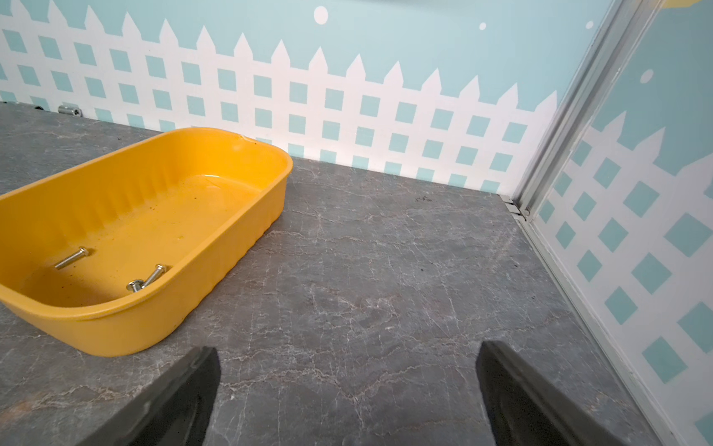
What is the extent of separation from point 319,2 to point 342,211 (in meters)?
0.283

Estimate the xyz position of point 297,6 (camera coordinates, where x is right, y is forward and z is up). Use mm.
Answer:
(-87, 393, 294)

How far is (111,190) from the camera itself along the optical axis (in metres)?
0.283

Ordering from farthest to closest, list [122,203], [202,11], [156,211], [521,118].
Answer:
[521,118] → [202,11] → [156,211] → [122,203]

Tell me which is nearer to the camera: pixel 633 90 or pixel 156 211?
pixel 156 211

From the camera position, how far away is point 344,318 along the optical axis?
25.8 cm

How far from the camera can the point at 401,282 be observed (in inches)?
11.93

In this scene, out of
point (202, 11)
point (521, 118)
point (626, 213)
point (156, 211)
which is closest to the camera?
point (156, 211)

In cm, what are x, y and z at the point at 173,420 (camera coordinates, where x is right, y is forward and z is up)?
(-5.0, 7.7, -5.0)

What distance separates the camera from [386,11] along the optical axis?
15.37 inches

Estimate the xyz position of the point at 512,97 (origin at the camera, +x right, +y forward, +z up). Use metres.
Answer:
(0.246, 0.443, 0.185)

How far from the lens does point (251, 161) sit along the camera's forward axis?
1.180 feet

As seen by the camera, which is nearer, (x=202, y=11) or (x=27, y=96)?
(x=202, y=11)

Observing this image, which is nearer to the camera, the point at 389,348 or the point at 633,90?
the point at 389,348

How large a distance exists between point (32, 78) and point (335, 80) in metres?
0.543

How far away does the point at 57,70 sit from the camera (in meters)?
0.459

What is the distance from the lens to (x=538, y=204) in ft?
1.657

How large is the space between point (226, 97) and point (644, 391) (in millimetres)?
643

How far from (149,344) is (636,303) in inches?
18.87

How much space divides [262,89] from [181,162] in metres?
0.184

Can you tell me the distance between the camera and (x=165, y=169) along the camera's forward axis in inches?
13.20

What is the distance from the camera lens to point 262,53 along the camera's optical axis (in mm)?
428

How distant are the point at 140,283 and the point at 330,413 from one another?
196 mm
